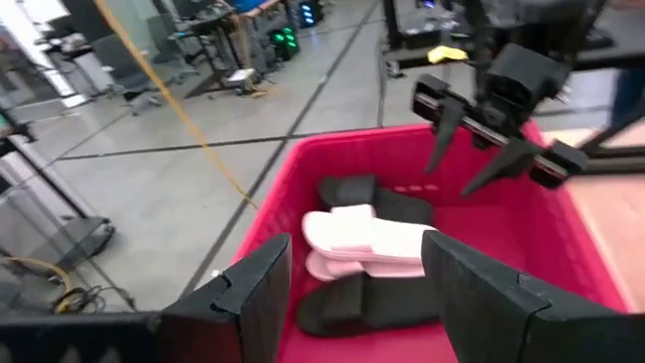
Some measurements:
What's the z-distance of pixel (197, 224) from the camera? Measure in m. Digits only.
2.37
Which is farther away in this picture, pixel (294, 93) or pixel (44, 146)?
pixel (44, 146)
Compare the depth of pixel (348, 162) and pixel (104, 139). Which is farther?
pixel (104, 139)
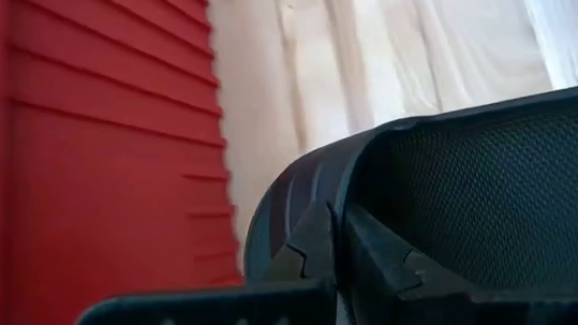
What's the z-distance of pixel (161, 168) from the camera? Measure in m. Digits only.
0.25
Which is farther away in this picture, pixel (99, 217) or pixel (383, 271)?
pixel (99, 217)
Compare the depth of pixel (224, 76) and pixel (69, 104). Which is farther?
pixel (224, 76)
